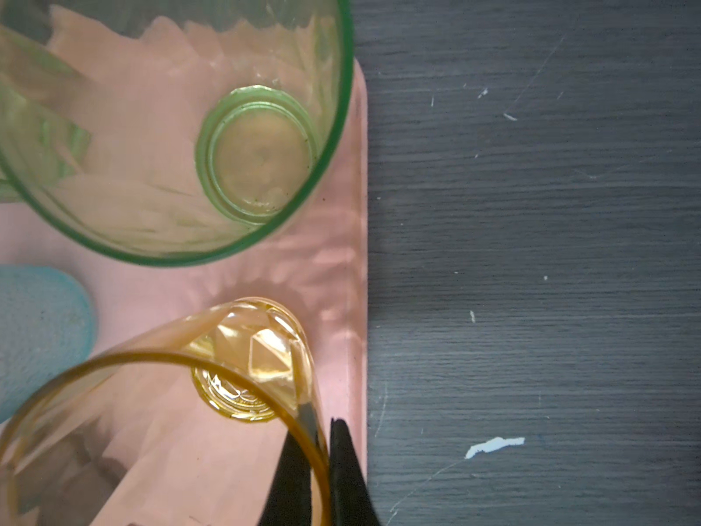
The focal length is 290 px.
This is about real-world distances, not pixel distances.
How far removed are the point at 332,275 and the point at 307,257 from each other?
1.6cm

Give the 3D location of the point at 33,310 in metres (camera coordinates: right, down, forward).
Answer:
(-0.139, 0.020, 0.119)

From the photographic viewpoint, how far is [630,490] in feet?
0.58

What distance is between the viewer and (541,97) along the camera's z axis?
0.510 ft

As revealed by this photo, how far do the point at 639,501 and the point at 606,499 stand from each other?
0.72 inches

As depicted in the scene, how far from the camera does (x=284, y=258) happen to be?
0.509 feet

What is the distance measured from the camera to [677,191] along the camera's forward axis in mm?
162

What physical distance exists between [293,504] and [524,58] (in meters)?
0.20

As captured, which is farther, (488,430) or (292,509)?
(488,430)

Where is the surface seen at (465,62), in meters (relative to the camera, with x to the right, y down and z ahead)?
(0.058, -0.094, 0.153)

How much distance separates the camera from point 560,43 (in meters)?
0.15

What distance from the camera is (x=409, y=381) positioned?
16.7 centimetres

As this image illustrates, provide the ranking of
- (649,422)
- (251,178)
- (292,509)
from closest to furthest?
(292,509) < (251,178) < (649,422)

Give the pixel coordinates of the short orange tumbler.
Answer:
(247, 356)

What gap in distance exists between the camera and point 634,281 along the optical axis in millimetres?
166

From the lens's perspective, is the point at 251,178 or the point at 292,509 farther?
the point at 251,178

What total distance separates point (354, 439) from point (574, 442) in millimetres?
125

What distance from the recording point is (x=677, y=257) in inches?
6.51
